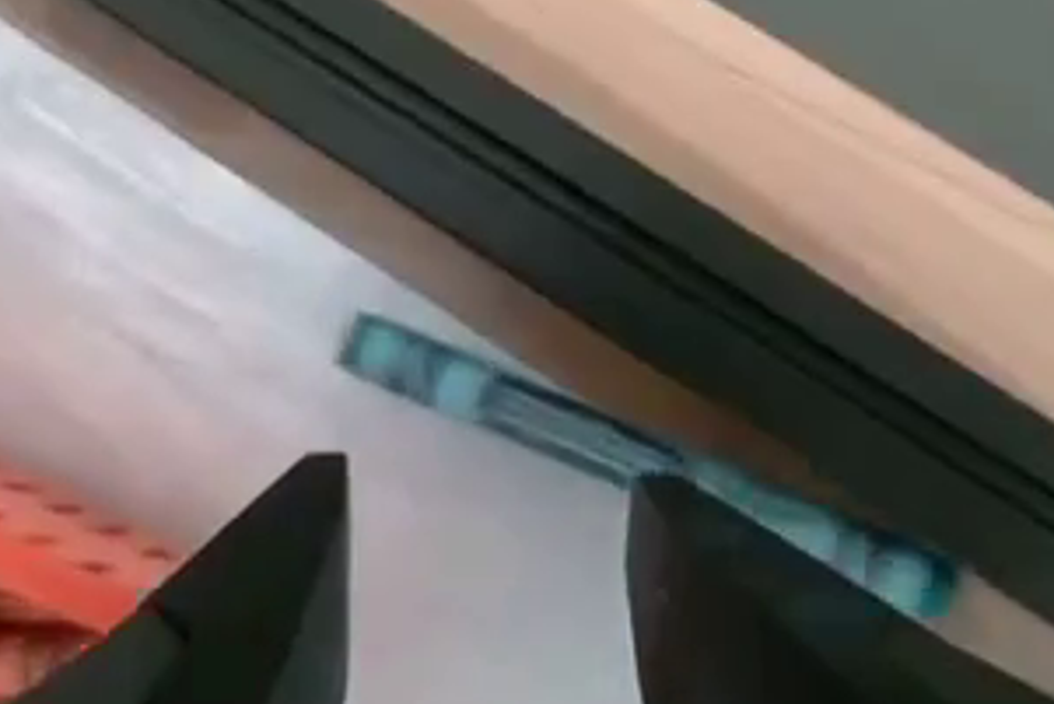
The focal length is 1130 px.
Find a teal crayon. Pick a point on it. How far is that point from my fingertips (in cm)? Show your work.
Where the fingertips would meet: pixel (483, 518), depth ≈ 10.9 cm
Teal crayon: pixel (411, 362), depth ≈ 16.2 cm
Ahead = object depth − fingertip depth = 16.2 − 10.9 = 5.3 cm
Right of the fingertips ≈ -0.5 cm
Down from the fingertips ≈ -1.3 cm
Straight-line distance = √(ahead² + right² + down²) = √(5.3² + (-0.5)² + (-1.3)²) = 5.5 cm
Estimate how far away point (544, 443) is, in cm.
15.9
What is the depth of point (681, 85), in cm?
15.4
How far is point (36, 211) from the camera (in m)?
0.176
